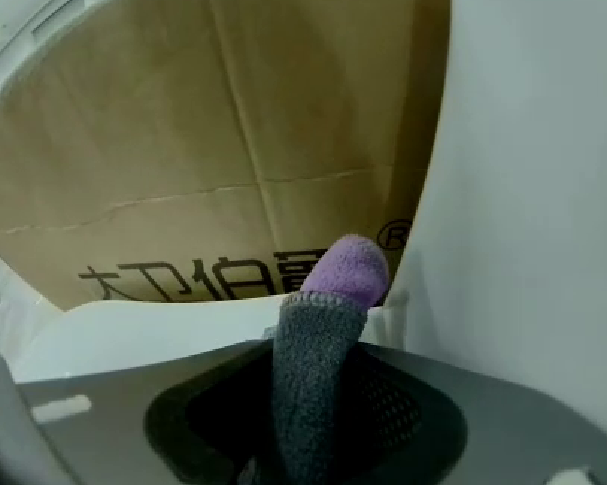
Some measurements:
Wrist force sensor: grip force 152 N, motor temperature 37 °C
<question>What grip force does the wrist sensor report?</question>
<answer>152 N</answer>
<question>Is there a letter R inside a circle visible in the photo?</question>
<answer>Yes</answer>
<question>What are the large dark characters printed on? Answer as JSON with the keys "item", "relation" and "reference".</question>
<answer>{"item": "large dark characters", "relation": "on", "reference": "brown cardboard"}</answer>
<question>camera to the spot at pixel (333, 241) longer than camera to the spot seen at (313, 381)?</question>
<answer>yes</answer>
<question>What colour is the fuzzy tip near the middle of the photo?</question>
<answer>Purple</answer>
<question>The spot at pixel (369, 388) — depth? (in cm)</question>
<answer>~7.2 cm</answer>
